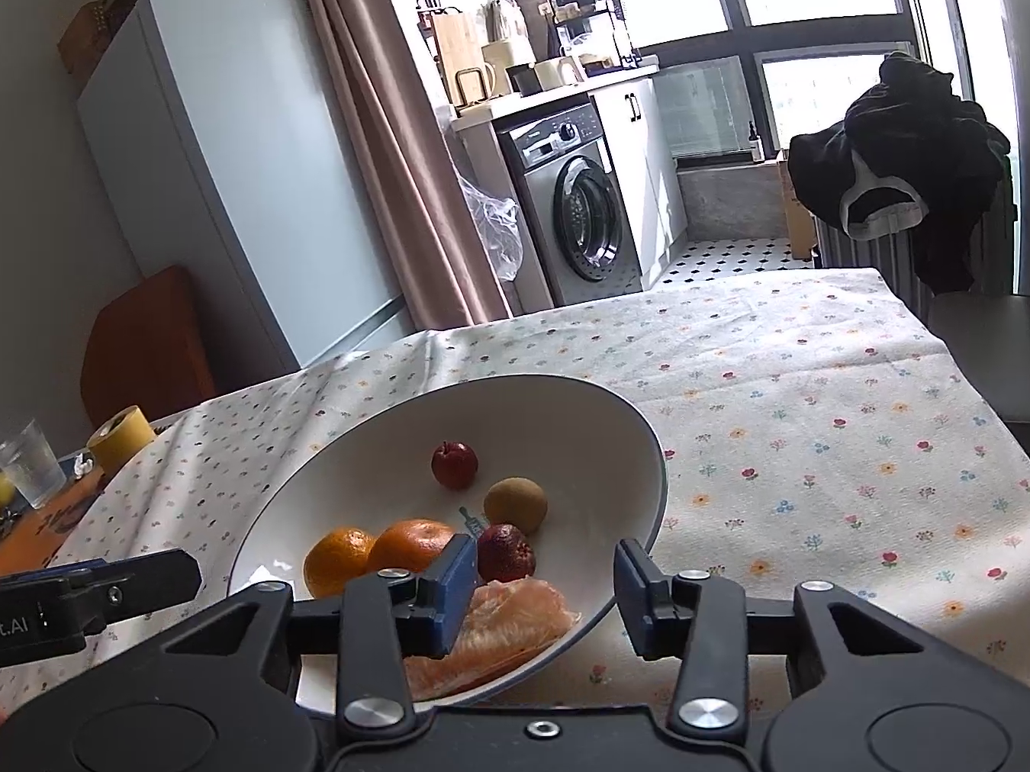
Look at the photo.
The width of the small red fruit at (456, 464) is 25 millimeters.
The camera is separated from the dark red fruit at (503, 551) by 223 millimeters.
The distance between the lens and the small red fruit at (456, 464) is 295 millimeters.
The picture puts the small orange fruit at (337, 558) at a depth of 226 millimeters.
